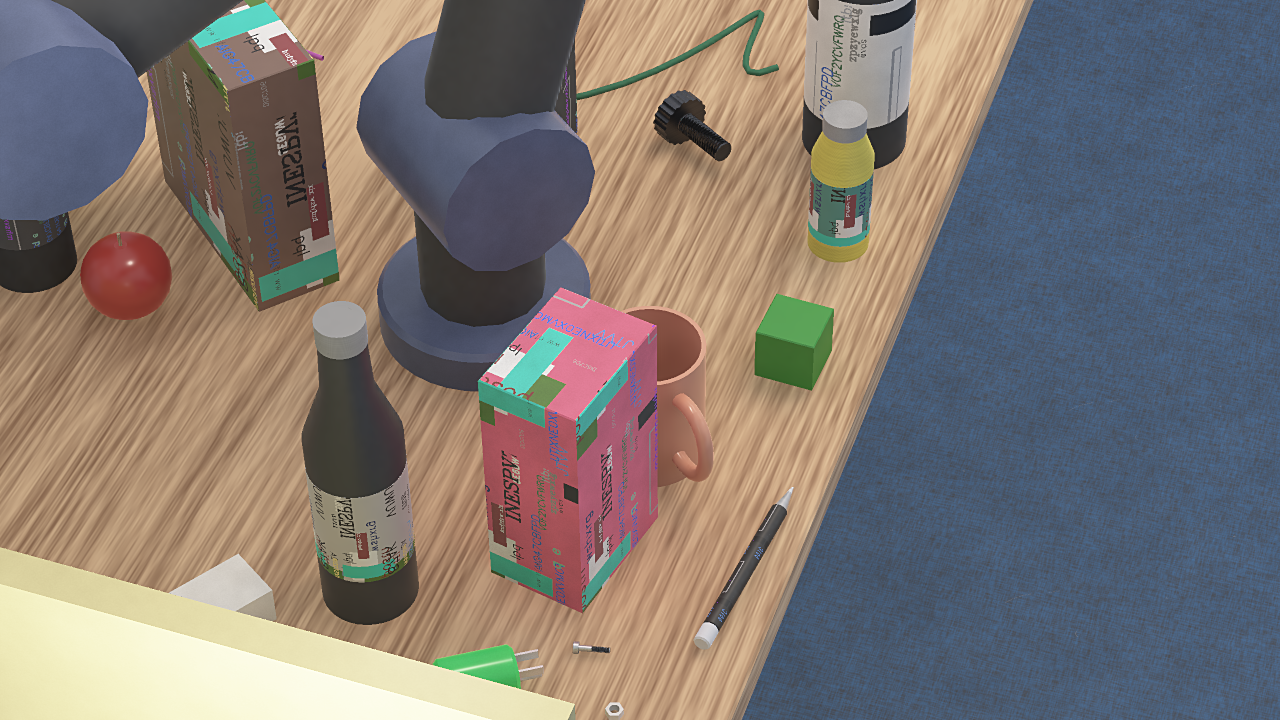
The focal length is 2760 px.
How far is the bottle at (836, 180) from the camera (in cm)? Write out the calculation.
Physical size ≈ 4.2 cm
Endpoints: (810, 179), (872, 183)
Apparent size = √((872 - 810)² + (183 - 179)²) = 62 px
Distance from the camera = focal length × physical size / apparent size = 2760 × 4.2 / 62 = 187.0 cm
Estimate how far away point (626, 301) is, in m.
1.899
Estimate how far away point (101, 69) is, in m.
1.433
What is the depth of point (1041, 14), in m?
3.481
